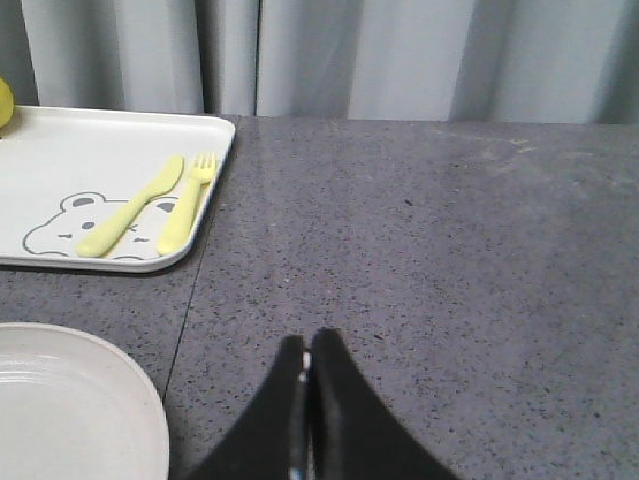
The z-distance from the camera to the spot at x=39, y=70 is 63 centimeters.
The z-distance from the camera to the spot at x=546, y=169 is 57 centimeters.
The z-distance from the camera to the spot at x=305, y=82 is 65 centimeters.
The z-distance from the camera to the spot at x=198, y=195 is 48 centimeters.
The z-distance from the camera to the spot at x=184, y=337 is 35 centimeters.
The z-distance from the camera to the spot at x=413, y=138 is 62 centimeters.
